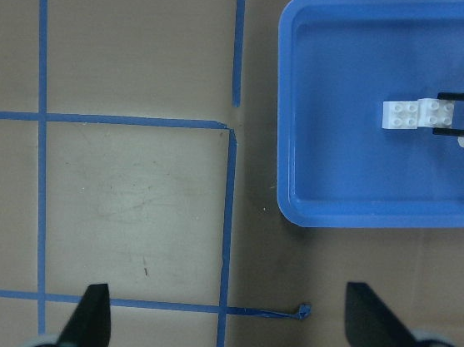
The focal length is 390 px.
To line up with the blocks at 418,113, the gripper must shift right.
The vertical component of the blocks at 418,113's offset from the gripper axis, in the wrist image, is seven centimetres up.
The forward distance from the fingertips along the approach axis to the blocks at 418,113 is twenty-nine centimetres.
